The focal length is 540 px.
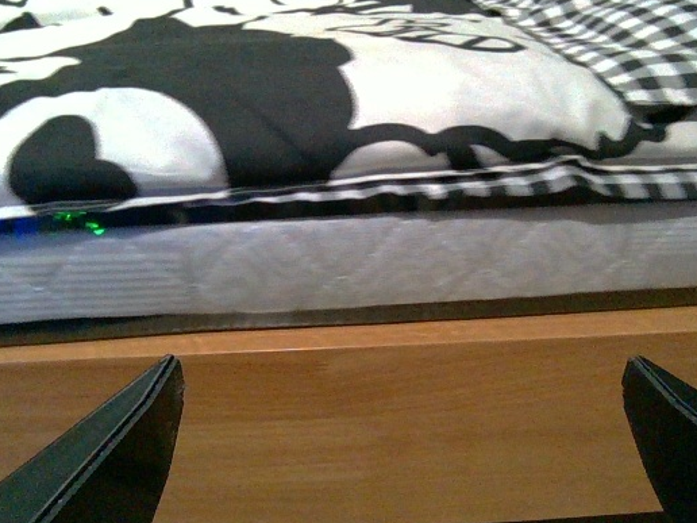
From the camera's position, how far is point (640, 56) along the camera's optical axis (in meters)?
0.286

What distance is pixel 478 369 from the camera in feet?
0.926

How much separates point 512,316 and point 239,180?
0.521 feet

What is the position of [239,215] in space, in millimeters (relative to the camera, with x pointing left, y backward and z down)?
(49, -246, -21)

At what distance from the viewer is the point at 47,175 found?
0.225 metres

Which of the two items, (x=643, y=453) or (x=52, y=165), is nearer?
(x=643, y=453)

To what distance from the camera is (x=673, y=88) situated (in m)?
0.267

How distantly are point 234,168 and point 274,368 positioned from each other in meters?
0.100

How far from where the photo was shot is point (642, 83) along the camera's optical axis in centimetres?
27.1

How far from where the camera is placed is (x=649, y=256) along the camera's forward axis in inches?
11.07

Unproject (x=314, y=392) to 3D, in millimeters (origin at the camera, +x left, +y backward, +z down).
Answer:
(18, -280, 68)

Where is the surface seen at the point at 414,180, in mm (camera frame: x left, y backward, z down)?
(-31, -250, -38)

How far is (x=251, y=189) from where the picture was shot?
9.64 inches

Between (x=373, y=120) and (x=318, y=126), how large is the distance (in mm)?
26

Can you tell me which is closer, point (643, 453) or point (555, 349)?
point (643, 453)

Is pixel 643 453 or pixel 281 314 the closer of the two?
pixel 643 453

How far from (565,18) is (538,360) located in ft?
0.857

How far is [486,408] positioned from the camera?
29.7 cm

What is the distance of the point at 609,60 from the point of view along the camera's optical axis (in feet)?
0.953

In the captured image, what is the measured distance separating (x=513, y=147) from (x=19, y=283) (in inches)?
9.51

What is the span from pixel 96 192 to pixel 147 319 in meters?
0.071
